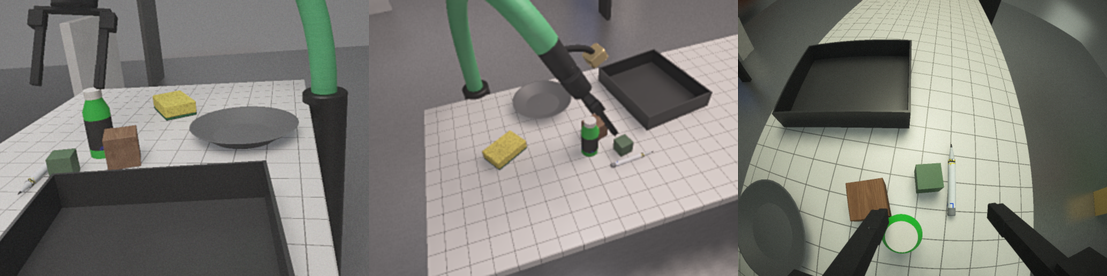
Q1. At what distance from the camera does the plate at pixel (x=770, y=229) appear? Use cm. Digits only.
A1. 19.6

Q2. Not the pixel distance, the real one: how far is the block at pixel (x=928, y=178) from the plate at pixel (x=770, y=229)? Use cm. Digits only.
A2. 30.3

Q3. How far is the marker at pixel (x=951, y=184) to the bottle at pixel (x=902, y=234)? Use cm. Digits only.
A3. 14.5

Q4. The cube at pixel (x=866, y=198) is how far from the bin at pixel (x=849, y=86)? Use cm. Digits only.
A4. 25.5

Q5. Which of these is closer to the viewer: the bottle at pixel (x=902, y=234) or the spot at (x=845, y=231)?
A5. bottle at pixel (x=902, y=234)

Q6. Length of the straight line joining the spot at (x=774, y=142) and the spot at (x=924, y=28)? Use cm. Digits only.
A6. 54.1

